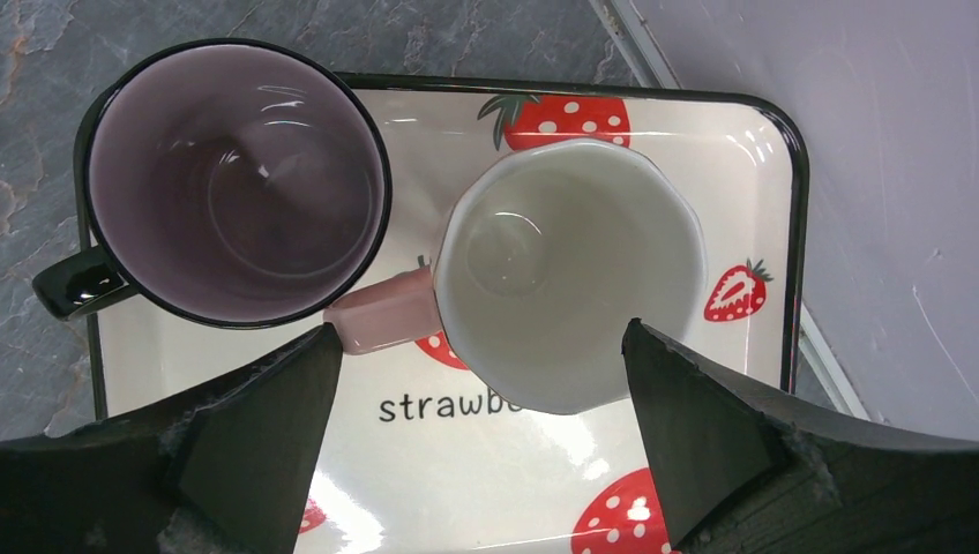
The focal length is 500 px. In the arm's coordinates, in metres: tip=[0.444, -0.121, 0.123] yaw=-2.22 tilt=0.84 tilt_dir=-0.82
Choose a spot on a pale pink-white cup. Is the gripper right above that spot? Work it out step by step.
Pale pink-white cup: at (573, 271)
Spot straight below the gripper: (446, 297)
Offset right in the image: about 0.046 m
Offset up in the image: about 0.015 m
Image right, in the arm's axes = (cos(yaw), sin(yaw)) = (cos(-2.22), sin(-2.22)) = (-0.605, -0.797)
Image up, in the arm's axes = (-sin(yaw), cos(yaw)) = (0.797, -0.605)
Move = offset right * image right + offset up * image up = 0.046 * (-0.605, -0.797) + 0.015 * (0.797, -0.605) = (-0.016, -0.046) m
New position = tip + move = (0.444, -0.121) + (-0.016, -0.046) = (0.428, -0.167) m
Length of the move = sqrt((-0.016)^2 + (-0.046)^2) = 0.049 m
Lined up (within 0.02 m)? 0.049 >= 0.02, so no
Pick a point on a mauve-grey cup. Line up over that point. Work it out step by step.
Mauve-grey cup: at (237, 186)
Spot straight below the gripper: (446, 297)
Offset right in the image: about -0.096 m
Offset up in the image: about 0.054 m
Image right, in the arm's axes = (cos(yaw), sin(yaw)) = (cos(-2.22), sin(-2.22)) = (-0.605, -0.797)
Image up, in the arm's axes = (-sin(yaw), cos(yaw)) = (0.797, -0.605)
Move = offset right * image right + offset up * image up = -0.096 * (-0.605, -0.797) + 0.054 * (0.797, -0.605) = (0.101, 0.044) m
New position = tip + move = (0.444, -0.121) + (0.101, 0.044) = (0.545, -0.077) m
Length of the move = sqrt(0.101^2 + 0.044^2) = 0.110 m
Lined up to begin with (within 0.02 m)? 0.110 >= 0.02, so no
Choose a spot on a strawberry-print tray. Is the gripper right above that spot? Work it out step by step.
Strawberry-print tray: at (692, 126)
Spot straight below the gripper: (446, 297)
Offset right in the image: about 0.130 m
Offset up in the image: about 0.089 m
Image right, in the arm's axes = (cos(yaw), sin(yaw)) = (cos(-2.22), sin(-2.22)) = (-0.605, -0.797)
Image up, in the arm's axes = (-sin(yaw), cos(yaw)) = (0.797, -0.605)
Move = offset right * image right + offset up * image up = 0.130 * (-0.605, -0.797) + 0.089 * (0.797, -0.605) = (-0.008, -0.157) m
New position = tip + move = (0.444, -0.121) + (-0.008, -0.157) = (0.436, -0.278) m
Length of the move = sqrt((-0.008)^2 + (-0.157)^2) = 0.157 m
Lined up (within 0.02 m)? 0.157 >= 0.02, so no
